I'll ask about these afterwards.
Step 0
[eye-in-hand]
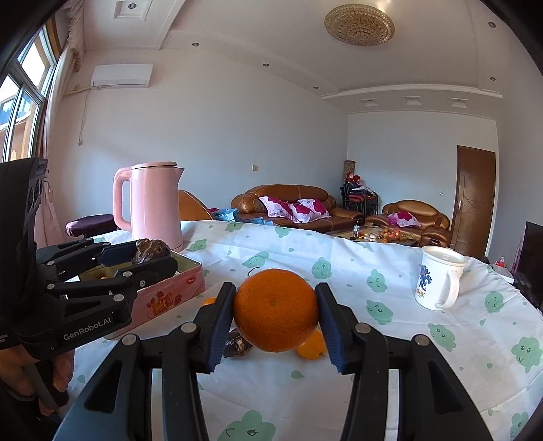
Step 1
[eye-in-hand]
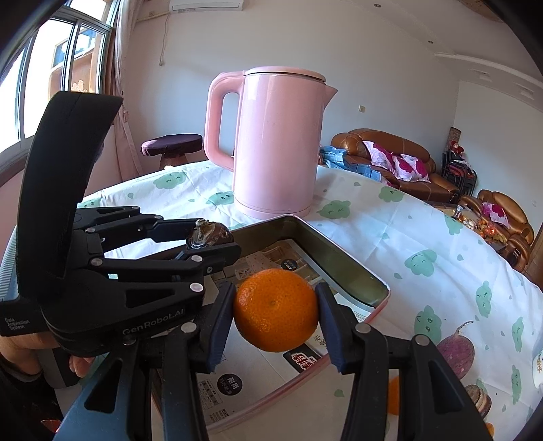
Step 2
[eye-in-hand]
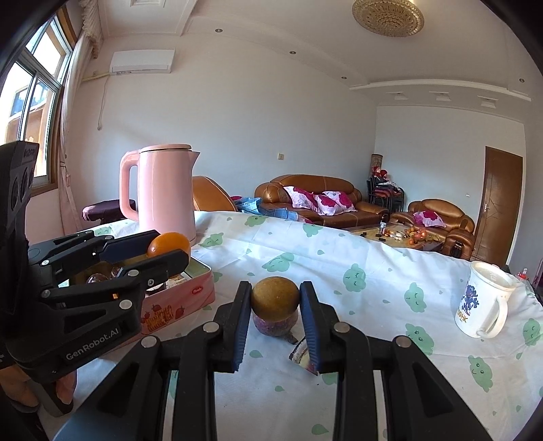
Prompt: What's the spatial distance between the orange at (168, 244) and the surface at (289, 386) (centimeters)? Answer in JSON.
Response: {"estimate_cm": 16}

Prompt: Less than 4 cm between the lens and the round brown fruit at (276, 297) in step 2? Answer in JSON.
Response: {"estimate": false}

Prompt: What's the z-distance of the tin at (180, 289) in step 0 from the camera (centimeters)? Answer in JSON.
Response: {"estimate_cm": 28}

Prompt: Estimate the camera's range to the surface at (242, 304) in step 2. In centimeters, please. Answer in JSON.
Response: {"estimate_cm": 10}

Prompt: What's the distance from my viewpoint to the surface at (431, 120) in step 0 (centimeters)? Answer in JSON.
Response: {"estimate_cm": 282}

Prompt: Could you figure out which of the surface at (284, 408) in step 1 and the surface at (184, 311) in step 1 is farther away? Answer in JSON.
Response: {"estimate": "surface at (284, 408) in step 1"}

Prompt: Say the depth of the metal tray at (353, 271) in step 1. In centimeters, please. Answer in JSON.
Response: {"estimate_cm": 20}

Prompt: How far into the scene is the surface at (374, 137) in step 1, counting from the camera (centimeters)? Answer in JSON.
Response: {"estimate_cm": 228}

